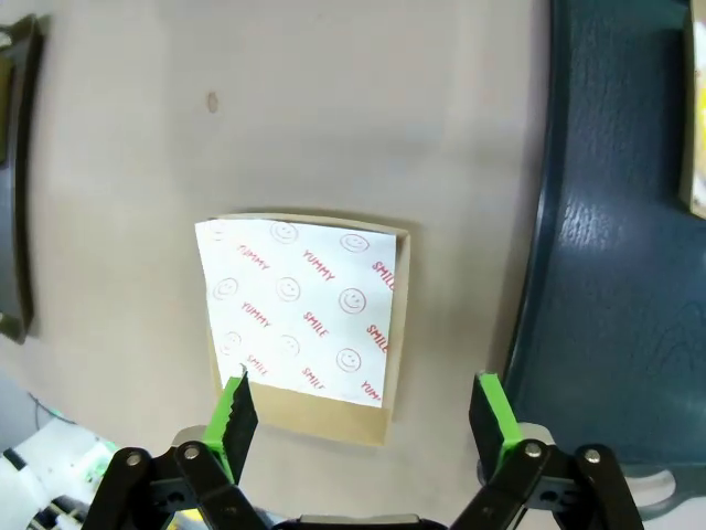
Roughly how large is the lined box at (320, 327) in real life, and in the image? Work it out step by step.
Physical size ≈ 13.4 cm
Endpoints: (207, 316), (403, 335)
Size in the image = √((403 − 207)² + (335 − 316)²) = 197 px
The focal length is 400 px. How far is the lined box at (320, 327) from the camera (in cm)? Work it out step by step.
Distance = focal length × physical size ÷ size in the image = 400 × 13.4 ÷ 197 = 27.2 cm
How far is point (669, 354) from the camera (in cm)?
21.2
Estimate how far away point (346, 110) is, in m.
0.240
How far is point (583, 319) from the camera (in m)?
0.224
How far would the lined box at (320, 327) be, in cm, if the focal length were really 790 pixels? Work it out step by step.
Distance = focal length × physical size ÷ size in the image = 790 × 13.4 ÷ 197 = 53.7 cm
